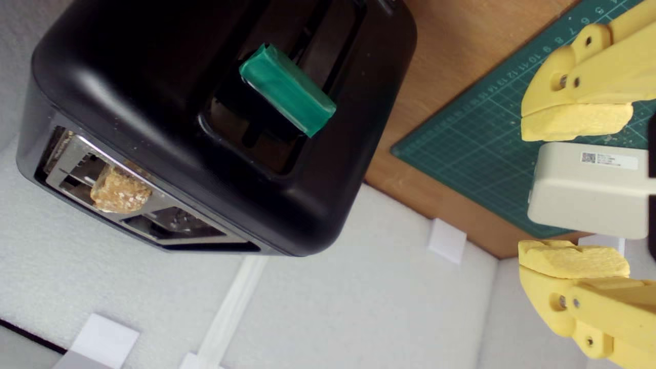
The distance between the lens and pixel (x=277, y=170) is 26.8 cm.
Pixel (x=98, y=279) sits 56.6 cm from the camera.
Pixel (x=415, y=307) lies at roughly 71.8 cm from the camera.
The depth of pixel (x=51, y=341) is 52.9 cm.
Pixel (x=51, y=341) and pixel (x=98, y=279) are 10.0 cm apart.
Seen from the camera, of pixel (x=40, y=332) and pixel (x=359, y=114) the further one is pixel (x=40, y=332).
The direct distance between pixel (x=359, y=114) and pixel (x=277, y=170) works out to 9.5 cm.
The real-world distance between pixel (x=40, y=332) and pixel (x=515, y=211) is approximately 75.5 cm.
